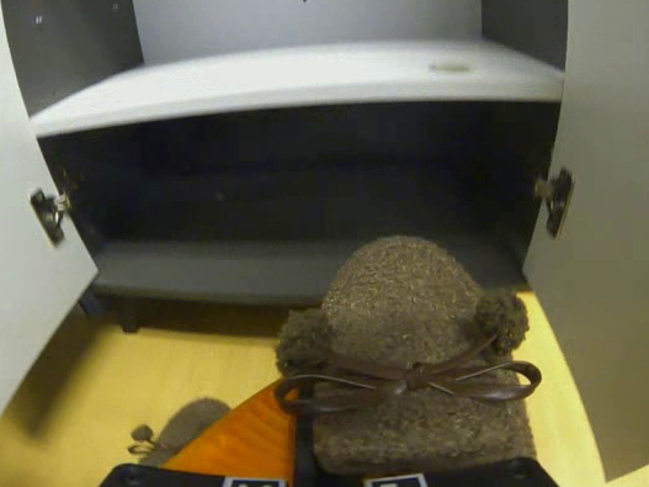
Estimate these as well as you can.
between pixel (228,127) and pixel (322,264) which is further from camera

Pixel (228,127)

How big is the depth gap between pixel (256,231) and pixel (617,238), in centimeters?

25.0 cm

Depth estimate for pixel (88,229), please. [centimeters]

39.8 cm

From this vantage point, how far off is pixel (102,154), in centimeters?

41.8 cm

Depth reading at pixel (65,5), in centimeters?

29.5 cm

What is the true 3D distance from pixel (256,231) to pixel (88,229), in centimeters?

20.2 cm

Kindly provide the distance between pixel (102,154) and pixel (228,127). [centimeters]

21.0 cm

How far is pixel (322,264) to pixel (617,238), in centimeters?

27.1 cm

